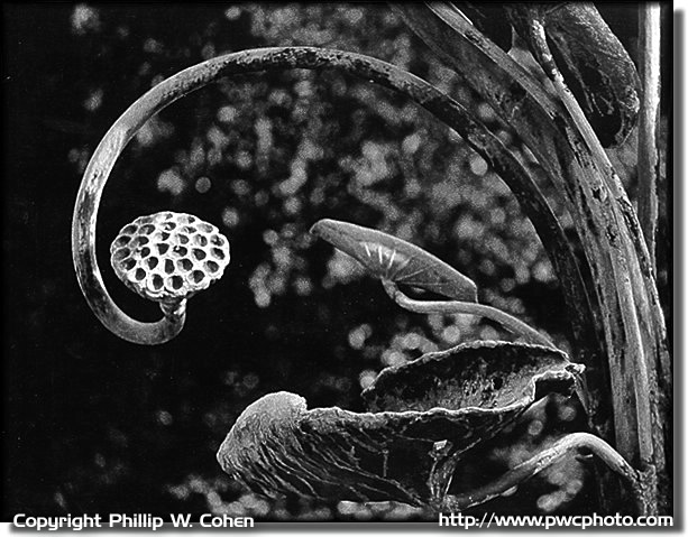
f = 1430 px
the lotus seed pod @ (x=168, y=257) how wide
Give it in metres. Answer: 0.101 metres
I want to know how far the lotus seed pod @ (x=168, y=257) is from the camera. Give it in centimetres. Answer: 121.5 centimetres
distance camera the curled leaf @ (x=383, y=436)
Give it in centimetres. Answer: 114.9 centimetres
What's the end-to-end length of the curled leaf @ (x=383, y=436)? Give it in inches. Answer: 11.6 inches
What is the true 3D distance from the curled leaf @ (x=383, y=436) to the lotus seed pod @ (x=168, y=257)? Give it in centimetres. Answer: 24.0 centimetres
